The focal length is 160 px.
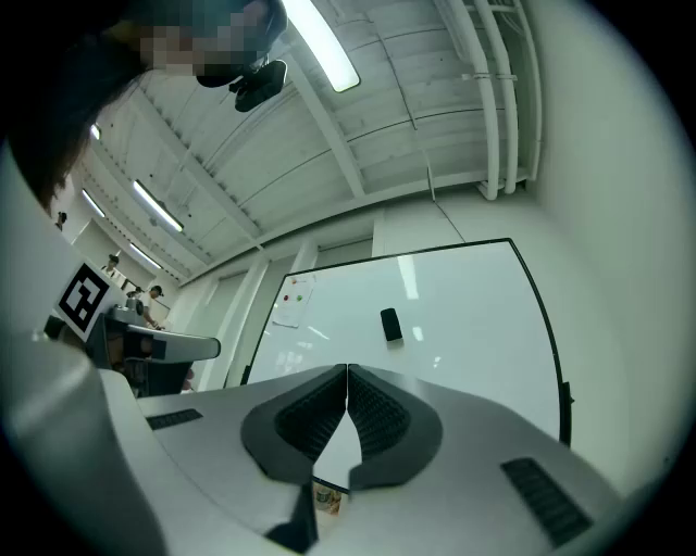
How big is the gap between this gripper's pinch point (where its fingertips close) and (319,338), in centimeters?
57.2

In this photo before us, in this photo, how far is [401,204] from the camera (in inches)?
60.28

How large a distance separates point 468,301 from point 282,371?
29.74 inches

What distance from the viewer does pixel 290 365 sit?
24.07 inches

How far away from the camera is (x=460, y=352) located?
40.5 centimetres

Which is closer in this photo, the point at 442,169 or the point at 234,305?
the point at 442,169

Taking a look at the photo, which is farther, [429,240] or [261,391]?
[429,240]

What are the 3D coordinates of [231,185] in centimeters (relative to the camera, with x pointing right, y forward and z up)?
(-150.2, 166.1, 122.4)

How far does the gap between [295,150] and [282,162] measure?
205 mm

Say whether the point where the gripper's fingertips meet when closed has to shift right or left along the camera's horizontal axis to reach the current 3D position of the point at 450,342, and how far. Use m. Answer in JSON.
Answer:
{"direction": "right", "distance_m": 0.314}

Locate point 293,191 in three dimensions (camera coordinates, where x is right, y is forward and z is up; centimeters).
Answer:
(-64.7, 172.0, 103.7)

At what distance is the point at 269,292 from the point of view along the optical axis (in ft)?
6.35

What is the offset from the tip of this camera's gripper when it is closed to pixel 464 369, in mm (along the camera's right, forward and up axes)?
(333, 266, -197)

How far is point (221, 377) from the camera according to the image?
1.50 meters

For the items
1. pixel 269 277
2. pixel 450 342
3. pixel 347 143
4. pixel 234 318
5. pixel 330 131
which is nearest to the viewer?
pixel 450 342

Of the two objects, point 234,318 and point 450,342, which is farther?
point 234,318

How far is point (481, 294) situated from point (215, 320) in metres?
3.32

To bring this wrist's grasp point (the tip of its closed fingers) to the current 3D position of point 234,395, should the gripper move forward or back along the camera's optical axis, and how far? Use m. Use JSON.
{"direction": "back", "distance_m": 0.046}

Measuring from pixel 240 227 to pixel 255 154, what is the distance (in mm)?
1018

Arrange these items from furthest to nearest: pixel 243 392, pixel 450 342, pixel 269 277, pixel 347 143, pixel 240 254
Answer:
pixel 240 254, pixel 269 277, pixel 347 143, pixel 450 342, pixel 243 392

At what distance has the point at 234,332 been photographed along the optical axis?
1.76 m

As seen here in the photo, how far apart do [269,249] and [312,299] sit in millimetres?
1786

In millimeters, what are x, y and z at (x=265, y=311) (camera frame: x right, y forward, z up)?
(-960, 1773, -352)

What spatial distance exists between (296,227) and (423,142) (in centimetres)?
163.2

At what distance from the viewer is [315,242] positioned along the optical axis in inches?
76.52

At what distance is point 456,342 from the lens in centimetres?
42.6

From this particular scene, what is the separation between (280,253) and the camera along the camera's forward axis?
220.6cm
